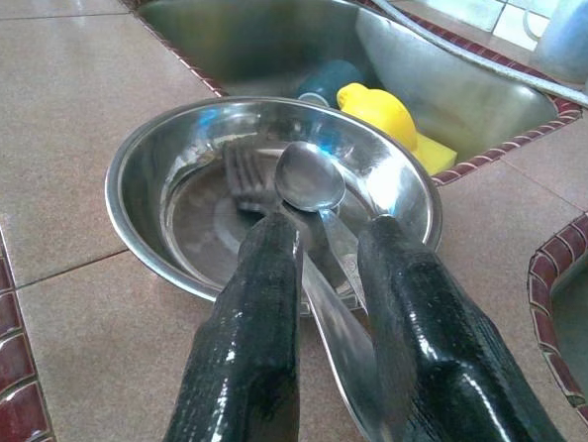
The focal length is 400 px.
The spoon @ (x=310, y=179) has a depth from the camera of 20.5 centimeters.
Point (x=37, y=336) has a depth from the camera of 13.6 centimeters.
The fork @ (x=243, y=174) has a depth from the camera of 20.4 centimeters.
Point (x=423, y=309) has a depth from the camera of 6.3 centimeters.
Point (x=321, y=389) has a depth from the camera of 13.5 centimeters.
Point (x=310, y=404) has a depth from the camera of 13.1 centimeters.
